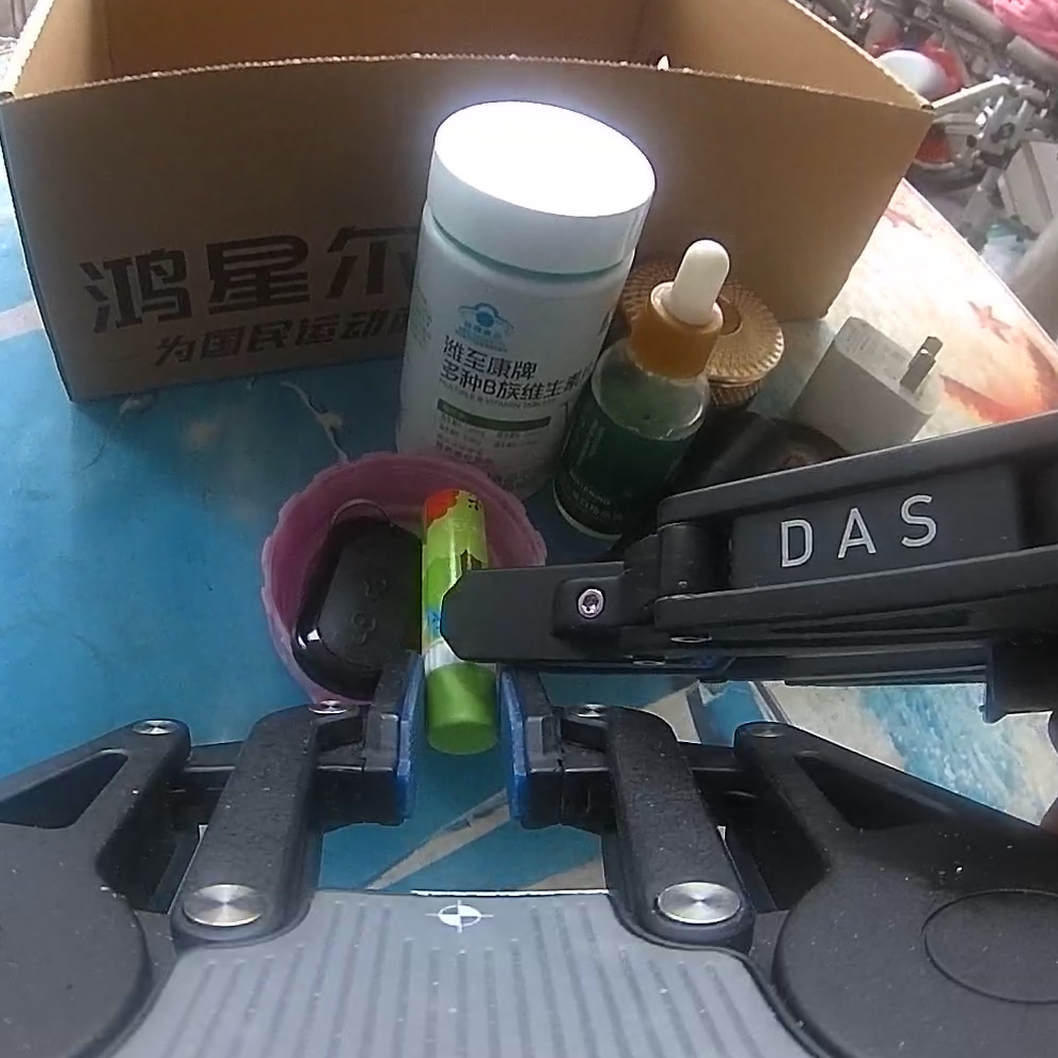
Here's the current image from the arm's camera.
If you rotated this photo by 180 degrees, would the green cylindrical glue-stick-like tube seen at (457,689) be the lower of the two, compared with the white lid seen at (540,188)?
No.

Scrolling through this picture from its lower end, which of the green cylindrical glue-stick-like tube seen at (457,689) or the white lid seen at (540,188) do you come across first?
The green cylindrical glue-stick-like tube.

